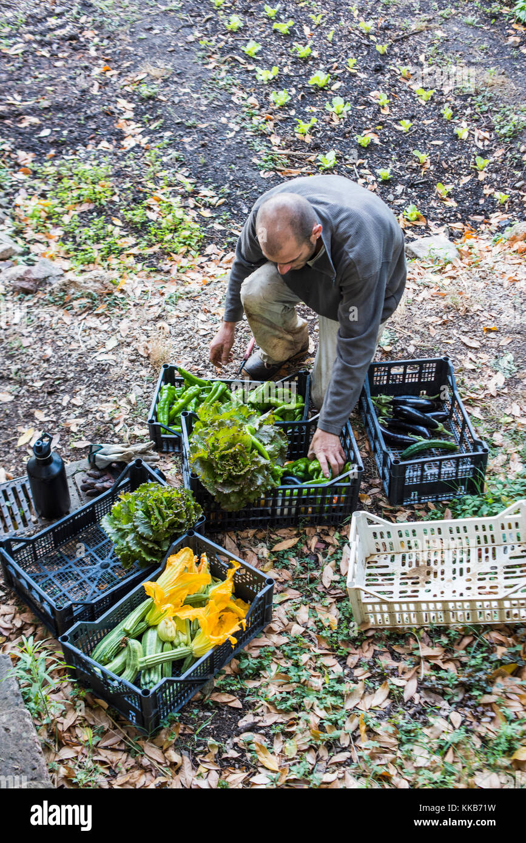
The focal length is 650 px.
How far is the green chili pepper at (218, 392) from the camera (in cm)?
461.7
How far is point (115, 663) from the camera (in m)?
3.207
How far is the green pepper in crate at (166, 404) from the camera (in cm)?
464.8
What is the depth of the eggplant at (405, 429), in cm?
474.2
